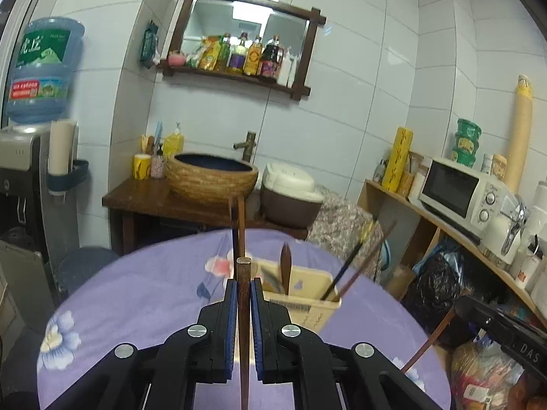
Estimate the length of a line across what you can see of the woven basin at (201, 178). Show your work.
Real span ≈ 34.8 cm
Edge pixels: (164, 171), (253, 187)
Span in pixels = √((253 - 164)² + (187 - 171)²) = 90 px
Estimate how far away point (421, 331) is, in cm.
42.3
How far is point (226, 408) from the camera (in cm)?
24.7
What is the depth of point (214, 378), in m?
0.063
